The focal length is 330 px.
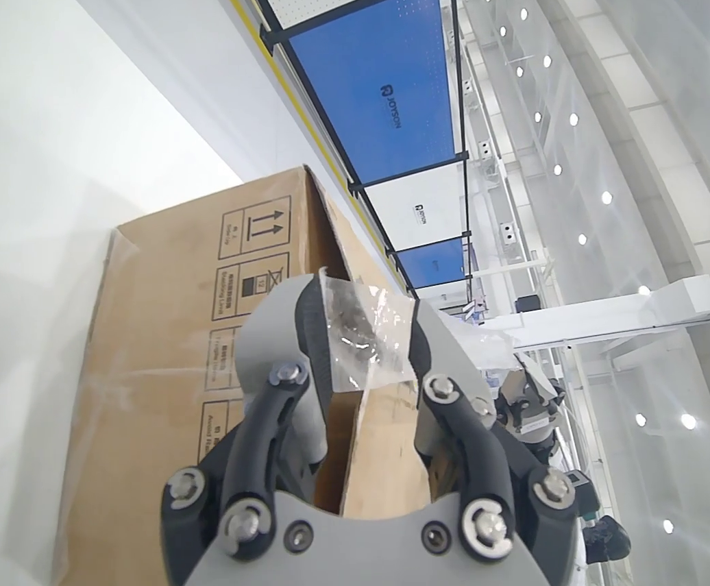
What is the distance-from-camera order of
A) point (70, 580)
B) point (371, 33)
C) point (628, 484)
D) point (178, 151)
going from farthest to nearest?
point (628, 484)
point (371, 33)
point (178, 151)
point (70, 580)

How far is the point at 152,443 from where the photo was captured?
16.7 centimetres

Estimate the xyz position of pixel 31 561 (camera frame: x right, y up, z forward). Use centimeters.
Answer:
(-17.5, -14.4, 15.9)

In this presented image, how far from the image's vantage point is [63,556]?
0.160 m

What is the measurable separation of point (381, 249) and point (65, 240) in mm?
4306

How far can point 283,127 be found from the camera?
214.1 centimetres

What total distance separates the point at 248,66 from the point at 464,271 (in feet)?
14.431

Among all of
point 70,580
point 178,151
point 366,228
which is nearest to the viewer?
point 70,580

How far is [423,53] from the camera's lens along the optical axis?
2.202 m

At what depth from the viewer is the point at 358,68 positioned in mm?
2291

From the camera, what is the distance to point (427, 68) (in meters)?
2.304

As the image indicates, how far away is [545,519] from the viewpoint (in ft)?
0.209

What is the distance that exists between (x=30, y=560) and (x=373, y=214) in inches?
152.14

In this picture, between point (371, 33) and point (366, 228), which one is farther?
point (366, 228)

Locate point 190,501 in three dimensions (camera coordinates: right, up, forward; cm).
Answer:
(-3.5, -4.4, 6.7)

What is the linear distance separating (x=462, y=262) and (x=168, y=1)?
180.43 inches

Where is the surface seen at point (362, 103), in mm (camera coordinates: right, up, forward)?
(54, 1458, 2539)

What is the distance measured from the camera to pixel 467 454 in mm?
71

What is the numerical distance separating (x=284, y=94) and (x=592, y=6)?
7690 mm

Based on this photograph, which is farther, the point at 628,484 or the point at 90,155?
the point at 628,484

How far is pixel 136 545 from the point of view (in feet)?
0.491

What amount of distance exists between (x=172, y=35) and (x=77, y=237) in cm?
153.2
